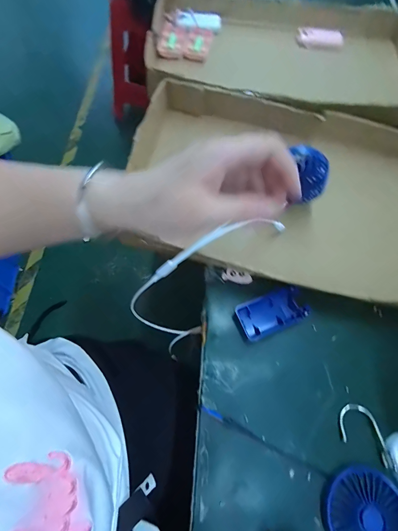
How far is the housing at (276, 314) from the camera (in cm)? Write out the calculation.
Edge pixels: (242, 334), (307, 306)
Physical span: about 9.3 cm
Apparent span = sqrt((307 - 242)^2 + (334 - 306)^2) = 71 px
Focal length: about 300 px
Distance = focal length * physical span / apparent span = 300 * 9.3 / 71 = 39.3 cm
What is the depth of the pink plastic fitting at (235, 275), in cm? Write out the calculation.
Edge pixels: (221, 274), (252, 280)
Physical span: about 4.5 cm
Apparent span = sqrt((252 - 221)^2 + (280 - 274)^2) = 32 px
Distance = focal length * physical span / apparent span = 300 * 4.5 / 32 = 42.2 cm
